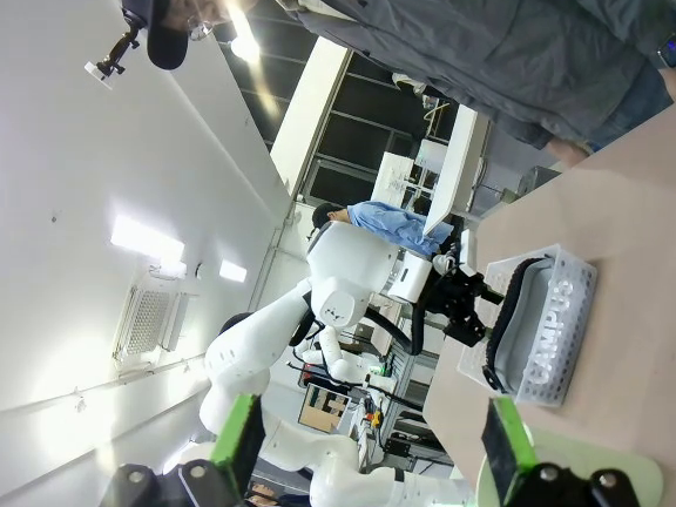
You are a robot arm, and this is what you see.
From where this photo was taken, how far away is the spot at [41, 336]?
about 1723mm
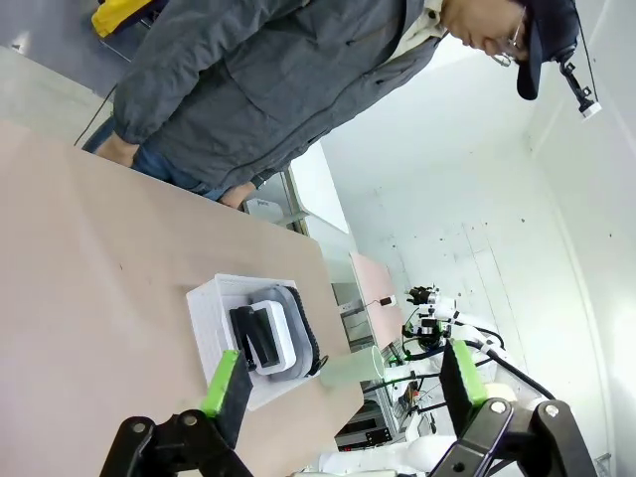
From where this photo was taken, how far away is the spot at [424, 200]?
about 4186mm
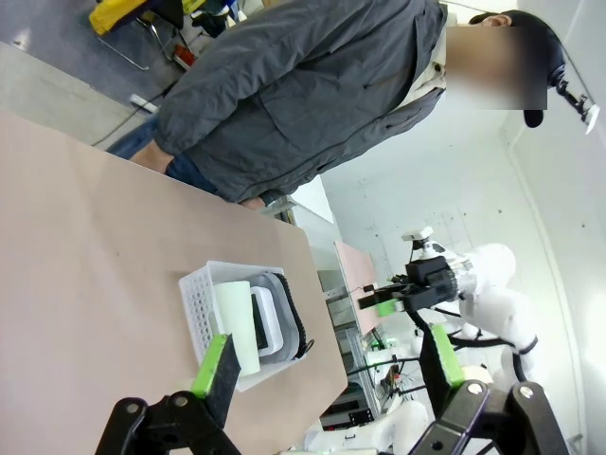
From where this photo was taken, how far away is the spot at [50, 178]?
about 373mm
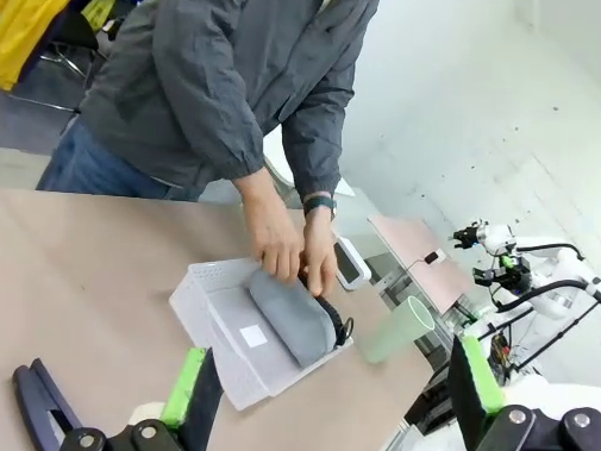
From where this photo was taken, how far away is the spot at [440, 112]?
about 4067mm
